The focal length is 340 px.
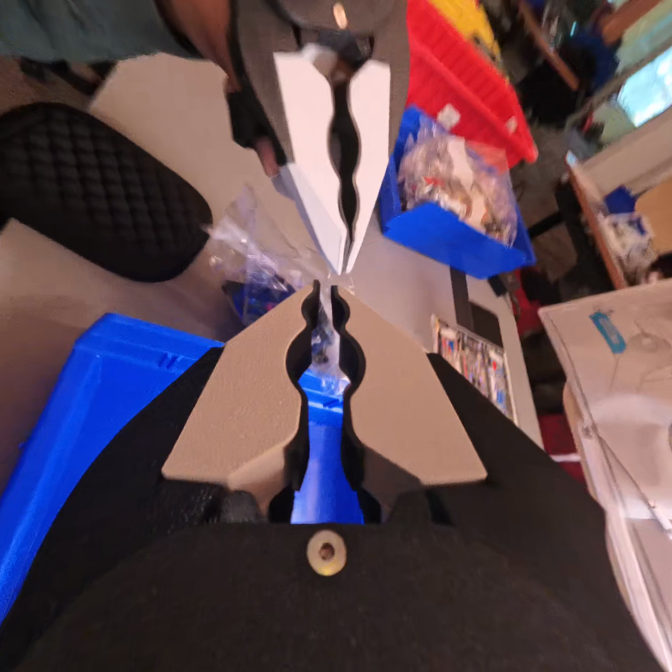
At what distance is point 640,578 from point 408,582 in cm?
38.7

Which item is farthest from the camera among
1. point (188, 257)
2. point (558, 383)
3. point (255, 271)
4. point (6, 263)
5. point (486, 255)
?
point (558, 383)

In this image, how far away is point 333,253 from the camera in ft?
0.581

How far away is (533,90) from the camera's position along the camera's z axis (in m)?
2.897

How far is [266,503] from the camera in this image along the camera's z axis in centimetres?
7.7

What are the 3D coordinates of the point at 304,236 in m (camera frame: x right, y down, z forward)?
(-0.042, -0.132, 0.432)

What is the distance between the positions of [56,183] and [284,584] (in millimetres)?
350

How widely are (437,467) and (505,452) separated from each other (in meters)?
0.015

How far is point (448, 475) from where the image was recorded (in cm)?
6.6

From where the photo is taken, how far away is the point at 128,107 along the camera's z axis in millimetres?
343

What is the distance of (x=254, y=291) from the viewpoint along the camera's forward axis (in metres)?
0.221

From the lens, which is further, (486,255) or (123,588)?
(486,255)

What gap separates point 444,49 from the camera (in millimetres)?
735

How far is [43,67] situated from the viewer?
96.3 cm

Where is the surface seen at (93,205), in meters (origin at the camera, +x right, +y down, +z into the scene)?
(-0.207, -0.113, 0.275)

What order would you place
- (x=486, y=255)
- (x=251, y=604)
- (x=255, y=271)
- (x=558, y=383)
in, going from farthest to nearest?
(x=558, y=383)
(x=486, y=255)
(x=255, y=271)
(x=251, y=604)

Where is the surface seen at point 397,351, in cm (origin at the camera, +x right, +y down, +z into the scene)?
(1.7, 0.4, 9.6)

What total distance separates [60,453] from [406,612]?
24.3 cm

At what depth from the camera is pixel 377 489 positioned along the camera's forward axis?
0.075 metres

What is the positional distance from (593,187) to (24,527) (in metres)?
2.649

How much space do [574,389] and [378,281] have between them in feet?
0.872

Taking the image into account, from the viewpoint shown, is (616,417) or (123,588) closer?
(123,588)

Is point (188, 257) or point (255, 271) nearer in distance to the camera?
point (255, 271)
